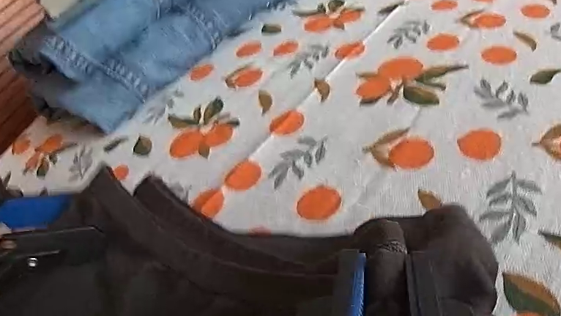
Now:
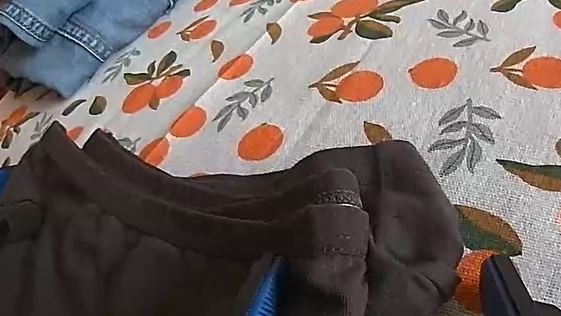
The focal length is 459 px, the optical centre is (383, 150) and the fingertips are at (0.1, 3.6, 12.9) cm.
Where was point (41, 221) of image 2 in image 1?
[101, 252]
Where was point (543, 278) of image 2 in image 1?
out of view
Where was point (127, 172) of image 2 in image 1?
[188, 225]
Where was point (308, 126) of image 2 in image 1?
[365, 190]
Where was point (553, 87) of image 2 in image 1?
out of view
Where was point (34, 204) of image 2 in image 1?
[100, 232]
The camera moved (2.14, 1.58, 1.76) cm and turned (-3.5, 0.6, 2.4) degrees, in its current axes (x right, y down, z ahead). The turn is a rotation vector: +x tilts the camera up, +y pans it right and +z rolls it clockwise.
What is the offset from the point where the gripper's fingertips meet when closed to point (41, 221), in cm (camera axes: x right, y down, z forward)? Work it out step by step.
Match in image 1: (101, 252)
Lens distortion: too large to triangulate
Depth ≈ 15.8 cm
Right of the camera ≈ -15.0 cm
Down from the camera ≈ 3.1 cm
Offset = (right, down, depth) - fingertips = (-15.0, 3.1, 15.8) - (0.1, 3.6, 12.9) = (-15.1, -0.5, 2.9) cm
Between the fingers? no
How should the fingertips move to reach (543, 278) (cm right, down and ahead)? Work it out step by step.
Match in image 1: out of view, so can't triangulate
Depth ≈ 12.7 cm
Right of the camera ≈ 4.8 cm
Down from the camera ≈ 3.8 cm
Offset = (right, down, depth) - fingertips = (4.8, 3.8, 12.7) - (0.1, 3.6, 12.9) = (4.7, 0.2, -0.2) cm
Between the fingers? maybe
